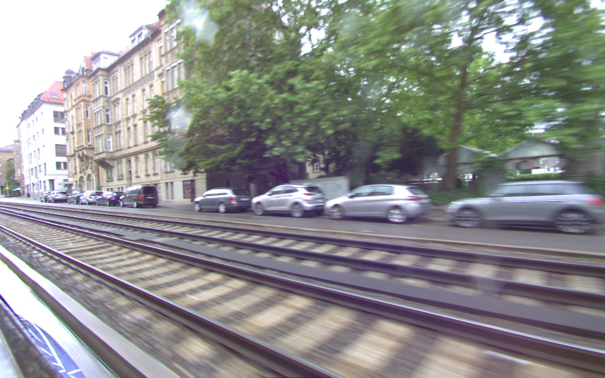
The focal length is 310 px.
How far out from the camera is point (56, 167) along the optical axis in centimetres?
6523

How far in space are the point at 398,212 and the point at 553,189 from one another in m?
4.43

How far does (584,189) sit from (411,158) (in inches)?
407

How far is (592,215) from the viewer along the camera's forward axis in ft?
27.2

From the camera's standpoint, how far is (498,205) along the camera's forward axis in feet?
31.0

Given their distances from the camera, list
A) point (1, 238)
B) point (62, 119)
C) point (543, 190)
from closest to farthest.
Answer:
point (543, 190) < point (1, 238) < point (62, 119)

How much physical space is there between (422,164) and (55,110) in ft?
246

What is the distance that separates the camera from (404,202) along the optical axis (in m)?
11.2

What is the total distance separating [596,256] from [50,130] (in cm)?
8256

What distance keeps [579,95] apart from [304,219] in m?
11.1

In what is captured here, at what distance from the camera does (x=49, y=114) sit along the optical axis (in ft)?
212

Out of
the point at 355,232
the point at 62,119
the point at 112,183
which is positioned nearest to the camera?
the point at 355,232

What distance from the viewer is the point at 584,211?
27.0 ft

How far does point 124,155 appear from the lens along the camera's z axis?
38903 millimetres

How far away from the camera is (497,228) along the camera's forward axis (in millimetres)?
9284

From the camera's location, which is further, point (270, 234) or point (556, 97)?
point (556, 97)

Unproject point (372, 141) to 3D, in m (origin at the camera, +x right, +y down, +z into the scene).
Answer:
(4.99, -3.01, 21.06)

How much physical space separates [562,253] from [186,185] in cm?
2922

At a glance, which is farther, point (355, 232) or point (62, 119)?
point (62, 119)

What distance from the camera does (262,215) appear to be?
51.1 feet

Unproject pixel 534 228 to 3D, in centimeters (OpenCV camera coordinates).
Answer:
(692, 114, 917)

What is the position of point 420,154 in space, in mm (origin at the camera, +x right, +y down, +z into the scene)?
(7193, -1906, 18411)

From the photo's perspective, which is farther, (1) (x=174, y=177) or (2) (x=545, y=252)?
(1) (x=174, y=177)
